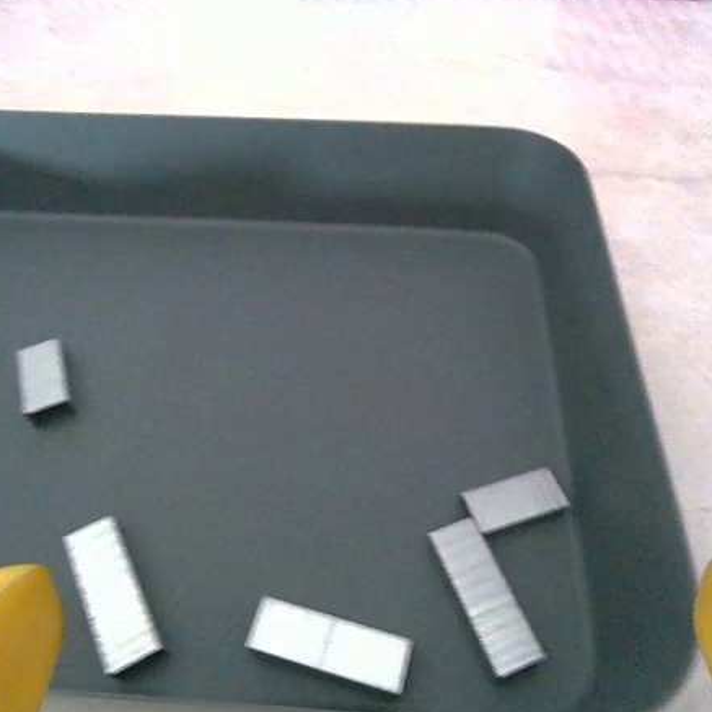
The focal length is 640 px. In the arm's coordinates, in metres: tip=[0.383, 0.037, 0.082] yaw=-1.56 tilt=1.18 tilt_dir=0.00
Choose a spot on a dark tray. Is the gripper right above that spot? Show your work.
Dark tray: at (329, 328)
Where the gripper would land: (370, 703)
Offset right in the image ≈ -0.014 m
Offset up in the image ≈ 0.115 m
Image right, in the arm's axes = (cos(yaw), sin(yaw)) = (cos(-1.56), sin(-1.56)) = (0.011, -1.000)
Image up, in the arm's axes = (-sin(yaw), cos(yaw)) = (1.000, 0.011)
Move = offset right × image right + offset up × image up = -0.014 × (0.011, -1.000) + 0.115 × (1.000, 0.011) = (0.115, 0.015) m
Target = tip + move = (0.383, 0.037) + (0.115, 0.015) = (0.498, 0.052) m
Distance to move = √(0.115² + 0.015²) = 0.116 m
Lined up (within 0.02 m)? 0.116 ≥ 0.02, so no
